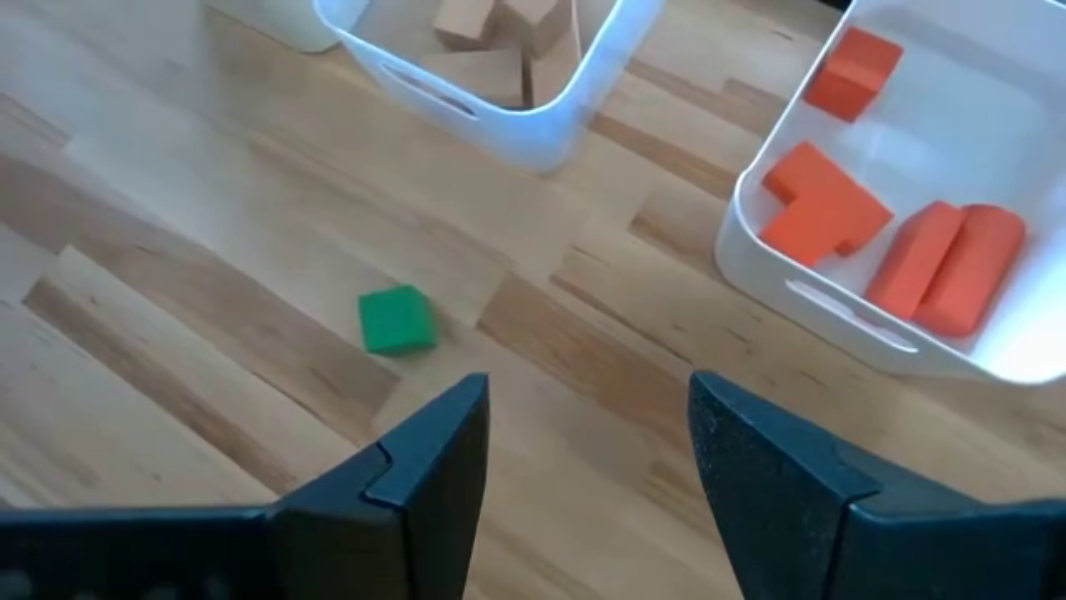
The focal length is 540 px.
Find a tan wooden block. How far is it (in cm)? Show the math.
Position in the image: (457, 25)
Endpoints: (433, 25), (493, 25)
Apparent size = 493 − 433 = 60 px
True size ≈ 3.6 cm
Depth = focal length × true size / apparent size = 540 × 3.6 / 60 = 32.4 cm
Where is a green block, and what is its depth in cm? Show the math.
Position in the image: (397, 322)
Endpoints: (364, 329), (432, 312)
Apparent size = √((432 − 364)² + (329 − 312)²) = 70 px
True size ≈ 3.6 cm
Depth = focal length × true size / apparent size = 540 × 3.6 / 70 = 27.8 cm
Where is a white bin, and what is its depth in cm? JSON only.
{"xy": [956, 140], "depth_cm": 29.5}
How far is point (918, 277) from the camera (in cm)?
25.5
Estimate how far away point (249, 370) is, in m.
0.31
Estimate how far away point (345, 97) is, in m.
0.34
